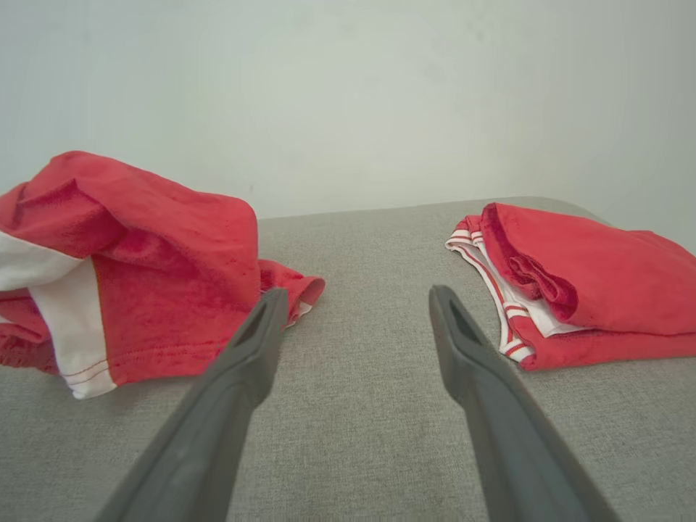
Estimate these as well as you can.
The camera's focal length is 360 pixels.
**What's the camera's distance to pixel (425, 193)? (Unit: inches) Digits only.**
25.1

**What's the camera's distance to pixel (544, 436)? (Unit: inches) Digits only.**
2.4

**What's the camera's distance to pixel (499, 27)? (Unit: inches) Digits only.**
20.8

**What's the camera's distance to pixel (18, 501)? (Unit: inches) Digits only.**
7.1

